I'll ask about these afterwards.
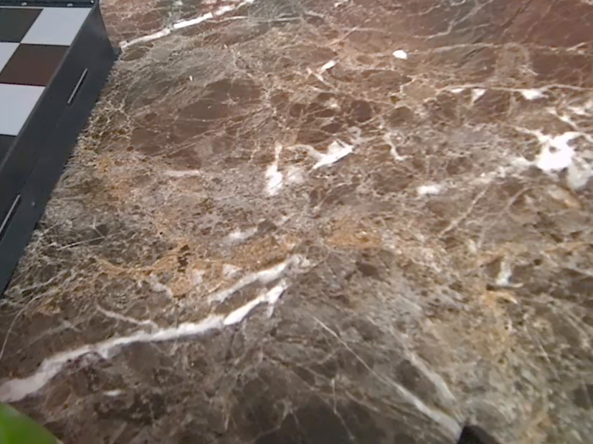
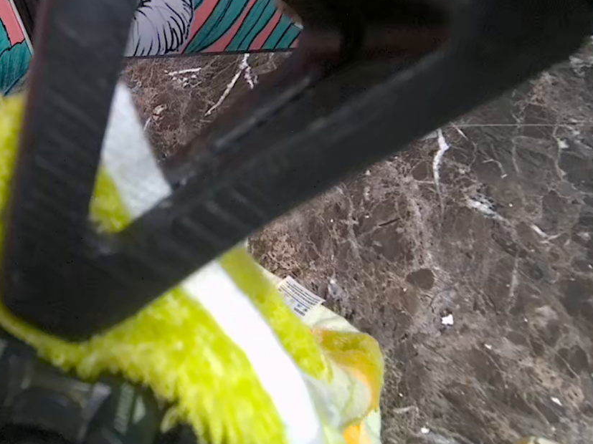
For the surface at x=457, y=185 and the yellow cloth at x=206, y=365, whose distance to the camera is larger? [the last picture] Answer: surface at x=457, y=185
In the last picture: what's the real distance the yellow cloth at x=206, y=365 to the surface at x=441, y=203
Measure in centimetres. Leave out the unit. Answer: 33.1
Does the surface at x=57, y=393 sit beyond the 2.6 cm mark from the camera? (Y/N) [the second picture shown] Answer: Y
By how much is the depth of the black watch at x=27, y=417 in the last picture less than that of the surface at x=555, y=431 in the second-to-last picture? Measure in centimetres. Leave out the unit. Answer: 10.4
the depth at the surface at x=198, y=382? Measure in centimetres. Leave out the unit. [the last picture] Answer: 7.4
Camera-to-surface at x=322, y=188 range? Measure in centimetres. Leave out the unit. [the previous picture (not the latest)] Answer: 21.1
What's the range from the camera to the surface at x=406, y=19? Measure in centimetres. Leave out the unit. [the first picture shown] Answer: 27.0
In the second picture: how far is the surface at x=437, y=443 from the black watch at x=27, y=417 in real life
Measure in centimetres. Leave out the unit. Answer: 25.0
